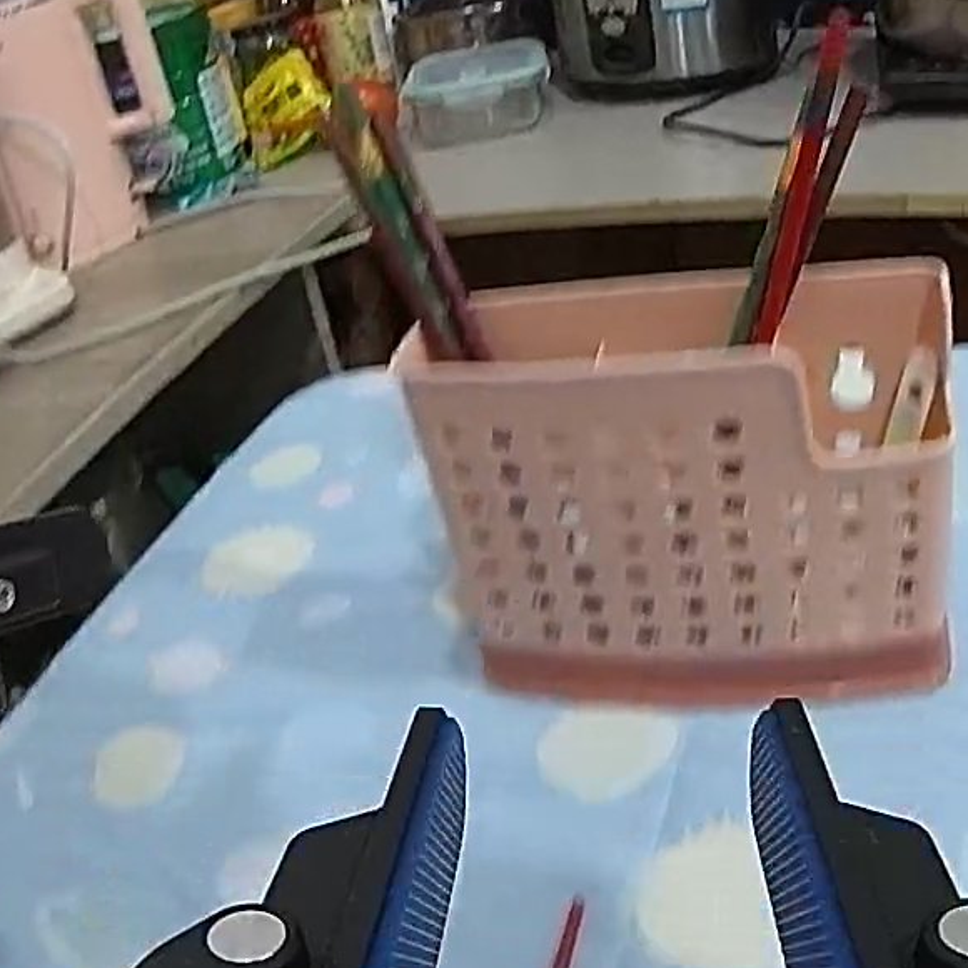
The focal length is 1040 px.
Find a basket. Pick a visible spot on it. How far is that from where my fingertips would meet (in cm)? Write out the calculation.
Where the fingertips would meet: pixel (614, 769), depth ≈ 12.9 cm
Basket: pixel (660, 518), depth ≈ 34.4 cm
Forward = object depth - fingertip depth = 34.4 - 12.9 = 21.5 cm
Right of the fingertips ≈ 1.7 cm
Down from the fingertips ≈ -2.5 cm
Straight-line distance = √(forward² + right² + down²) = √(21.5² + 1.7² + (-2.5)²) = 21.7 cm
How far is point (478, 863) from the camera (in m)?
0.341
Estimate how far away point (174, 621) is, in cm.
48.1
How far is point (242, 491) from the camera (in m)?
0.578
